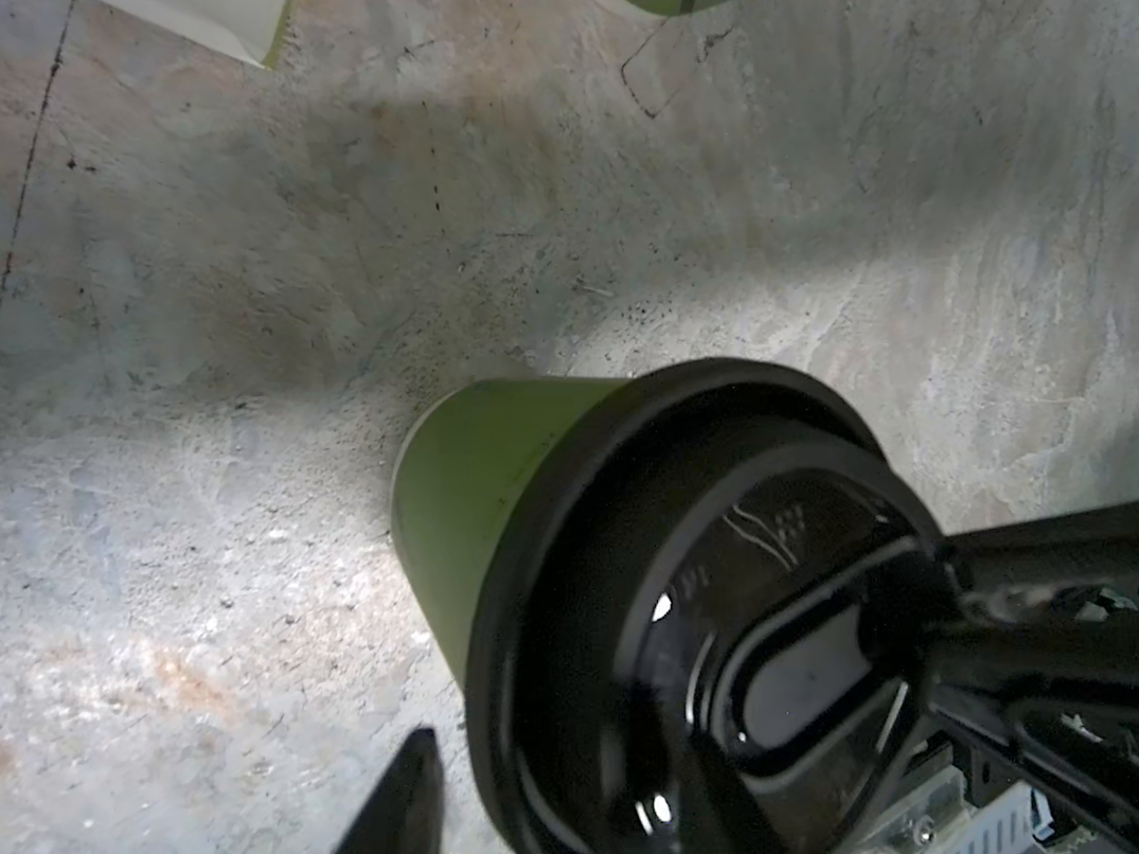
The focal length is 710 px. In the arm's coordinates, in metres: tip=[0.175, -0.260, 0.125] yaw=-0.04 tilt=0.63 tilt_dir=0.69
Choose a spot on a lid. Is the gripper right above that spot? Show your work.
Lid: pixel (657, 539)
Spot straight below the gripper: (561, 754)
Error right in the picture ≈ 0.013 m
Error up in the picture ≈ 0.026 m
Picture right, in the arm's axes = (cos(yaw), sin(yaw)) = (cos(-0.04), sin(-0.04)) = (0.999, -0.040)
Picture up, in the arm's axes = (-sin(yaw), cos(yaw)) = (0.040, 0.999)
Move = error right × picture right + error up × picture up = 0.013 × (0.999, -0.040) + 0.026 × (0.040, 0.999) = (0.014, 0.025) m
Goal = tip + move = (0.175, -0.260) + (0.014, 0.025) = (0.189, -0.235) m
Distance to move = √(0.014² + 0.025²) = 0.029 m
Lined up (within 0.02 m)? 0.029 ≥ 0.02, so no
